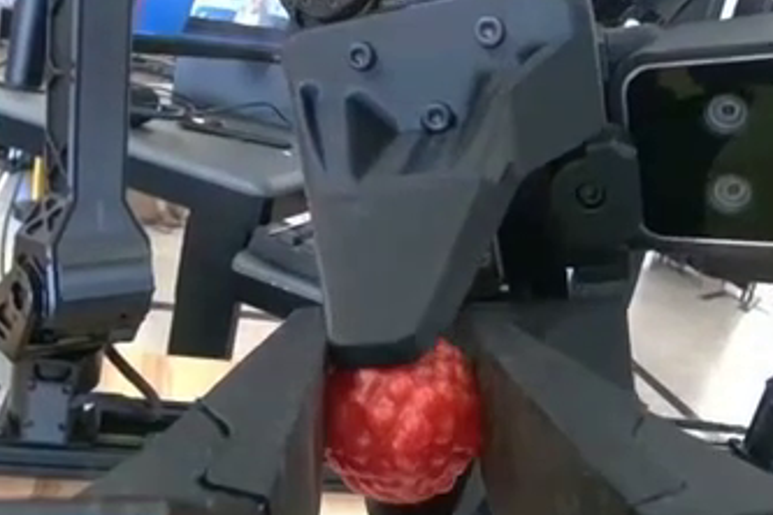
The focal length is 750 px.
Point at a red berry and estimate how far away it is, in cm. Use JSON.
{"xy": [400, 421], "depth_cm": 9.3}
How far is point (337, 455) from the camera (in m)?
0.096
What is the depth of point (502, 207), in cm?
11.9
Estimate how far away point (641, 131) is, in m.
0.168
